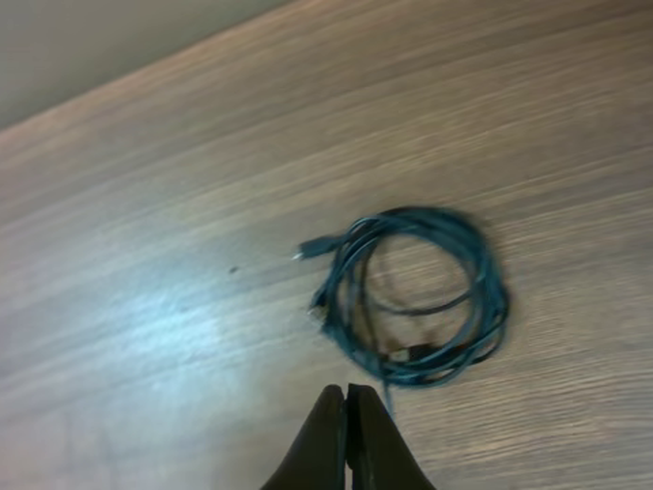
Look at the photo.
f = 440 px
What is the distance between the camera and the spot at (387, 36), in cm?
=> 34.6
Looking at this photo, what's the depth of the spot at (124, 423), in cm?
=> 36.7
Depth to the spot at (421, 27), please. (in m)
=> 0.339
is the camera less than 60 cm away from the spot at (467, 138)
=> Yep
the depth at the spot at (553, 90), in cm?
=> 30.3
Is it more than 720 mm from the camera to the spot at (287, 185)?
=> Nope
